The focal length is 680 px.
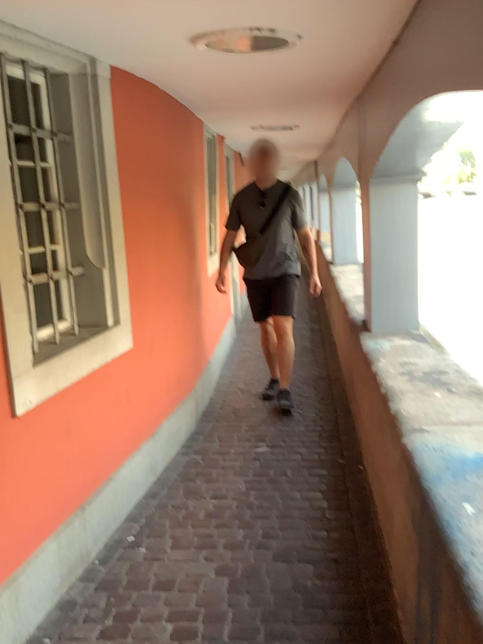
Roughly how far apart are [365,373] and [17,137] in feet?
6.24

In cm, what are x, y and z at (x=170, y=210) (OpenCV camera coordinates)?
(-40, -62, 383)

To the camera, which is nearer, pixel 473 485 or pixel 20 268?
pixel 473 485

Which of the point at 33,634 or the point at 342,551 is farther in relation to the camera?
the point at 342,551

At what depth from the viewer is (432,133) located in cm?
284

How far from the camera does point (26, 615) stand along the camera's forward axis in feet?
7.44

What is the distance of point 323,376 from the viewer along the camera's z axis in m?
4.91

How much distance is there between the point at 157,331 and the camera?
3635 mm

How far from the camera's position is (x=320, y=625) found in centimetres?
224

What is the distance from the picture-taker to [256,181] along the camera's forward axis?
4.46 meters

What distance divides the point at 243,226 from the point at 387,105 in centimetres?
217

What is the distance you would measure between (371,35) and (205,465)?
225cm

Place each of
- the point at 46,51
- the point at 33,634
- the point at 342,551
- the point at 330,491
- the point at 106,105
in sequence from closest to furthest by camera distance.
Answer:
1. the point at 33,634
2. the point at 46,51
3. the point at 342,551
4. the point at 106,105
5. the point at 330,491

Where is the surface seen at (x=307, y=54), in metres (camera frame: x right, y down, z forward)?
(0.25, -1.02, 2.62)

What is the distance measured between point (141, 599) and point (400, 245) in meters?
2.31

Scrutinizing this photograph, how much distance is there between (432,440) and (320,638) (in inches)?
28.9

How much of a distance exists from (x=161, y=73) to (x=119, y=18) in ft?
3.13

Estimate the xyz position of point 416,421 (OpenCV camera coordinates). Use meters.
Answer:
(0.61, 0.35, 2.37)

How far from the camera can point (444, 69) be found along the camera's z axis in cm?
159

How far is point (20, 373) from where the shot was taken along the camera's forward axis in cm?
226

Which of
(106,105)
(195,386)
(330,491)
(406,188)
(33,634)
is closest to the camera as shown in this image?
(33,634)

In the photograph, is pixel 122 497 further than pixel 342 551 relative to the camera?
Yes

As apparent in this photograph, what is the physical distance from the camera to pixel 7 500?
7.19 feet
